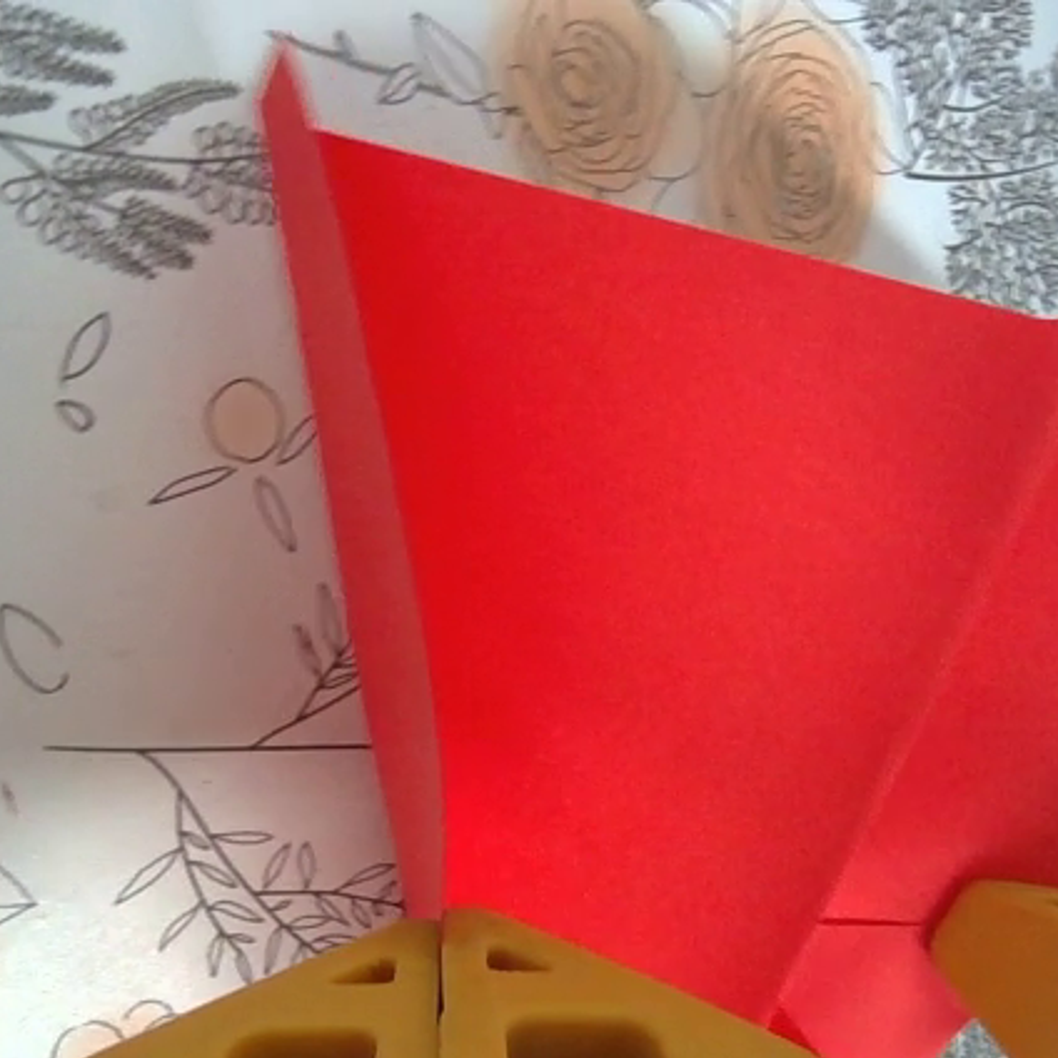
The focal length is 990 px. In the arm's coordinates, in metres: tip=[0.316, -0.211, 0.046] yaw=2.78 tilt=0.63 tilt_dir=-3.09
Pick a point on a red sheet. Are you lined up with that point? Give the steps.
Red sheet: at (682, 577)
Spot straight below the gripper: (278, 830)
Error right in the picture ≈ 0.046 m
Error up in the picture ≈ 0.030 m
Picture right, in the arm's axes = (cos(yaw), sin(yaw)) = (cos(2.78), sin(2.78)) = (-0.935, 0.354)
Picture up, in the arm's axes = (-sin(yaw), cos(yaw)) = (-0.354, -0.935)
Move = error right · picture right + error up · picture up = 0.046 · (-0.935, 0.354) + 0.030 · (-0.354, -0.935) = (-0.054, -0.012) m
New position = tip + move = (0.316, -0.211) + (-0.054, -0.012) = (0.262, -0.223) m
Length of the move = √((-0.054)² + (-0.012)²) = 0.055 m
Lined up (within 0.02 m)? 0.055 ≥ 0.02, so no
